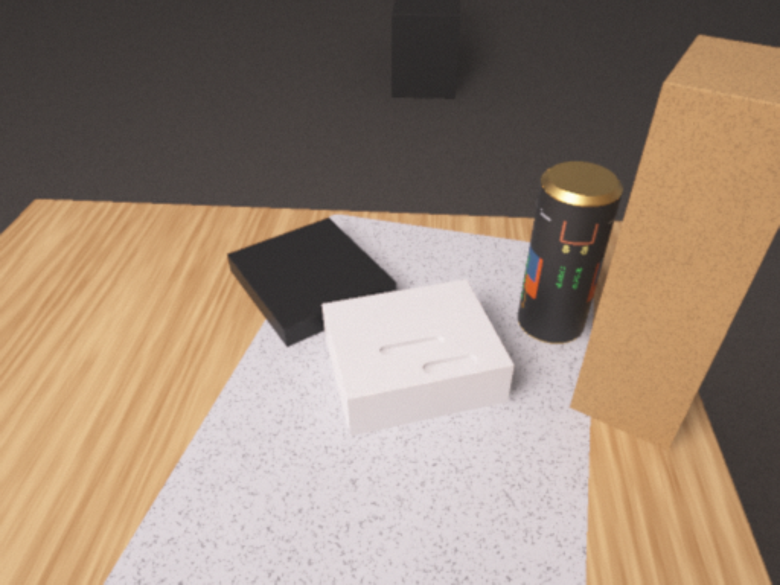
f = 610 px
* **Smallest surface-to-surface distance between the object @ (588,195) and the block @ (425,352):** 4 cm
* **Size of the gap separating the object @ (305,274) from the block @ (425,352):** 1 cm
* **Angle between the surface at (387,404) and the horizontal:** 90 deg
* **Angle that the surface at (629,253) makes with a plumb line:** 0 deg
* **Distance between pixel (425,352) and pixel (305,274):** 14 cm
